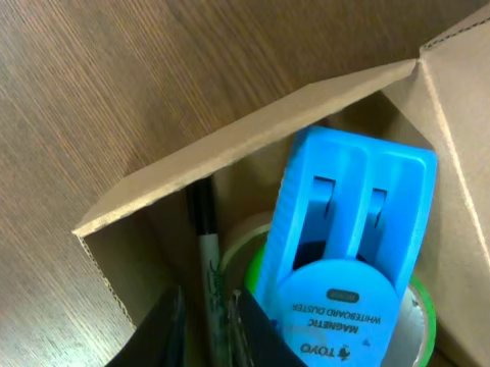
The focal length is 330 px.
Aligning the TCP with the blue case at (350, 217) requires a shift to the right.
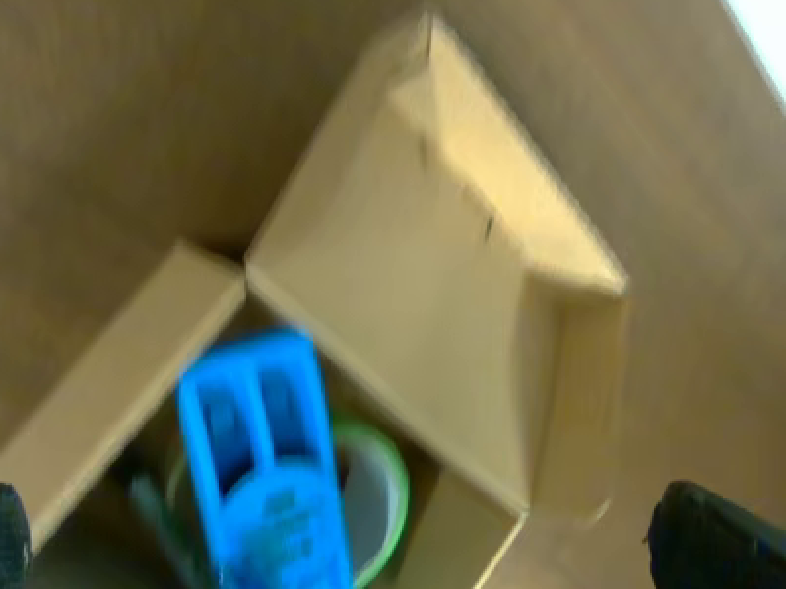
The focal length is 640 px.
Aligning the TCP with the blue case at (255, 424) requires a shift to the left.
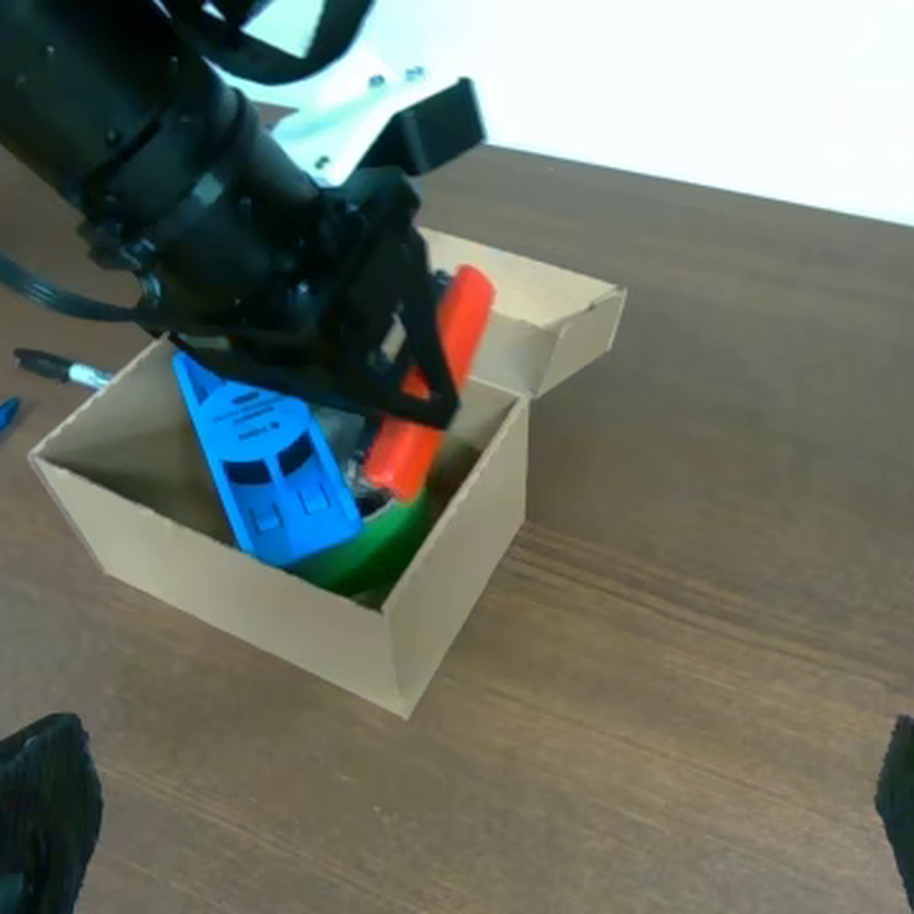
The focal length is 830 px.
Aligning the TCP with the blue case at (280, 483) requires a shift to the left.
